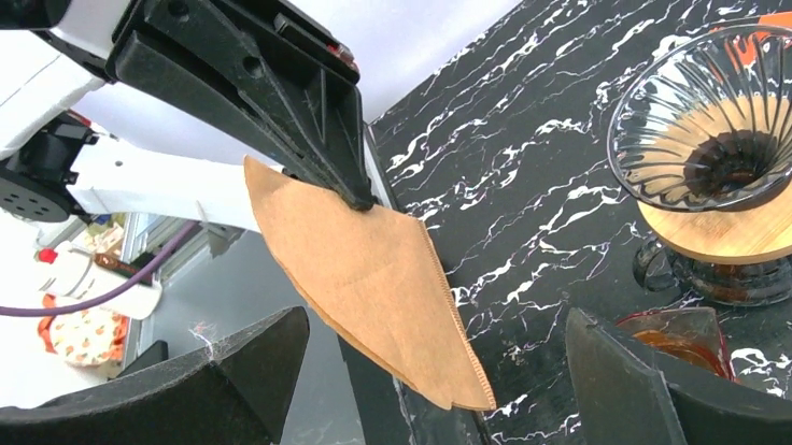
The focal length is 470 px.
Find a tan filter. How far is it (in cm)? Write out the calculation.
Position in the image: (356, 257)
Edge pixels: (246, 159), (480, 366)
Size in the image = √((480 - 246)² + (366 - 159)²) = 312 px
Real size ≈ 13.3 cm
Depth = focal length · real size / size in the image = 470 · 13.3 / 312 = 20.0 cm
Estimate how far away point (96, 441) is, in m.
0.062
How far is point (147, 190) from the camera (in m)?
0.444
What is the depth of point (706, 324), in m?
0.246
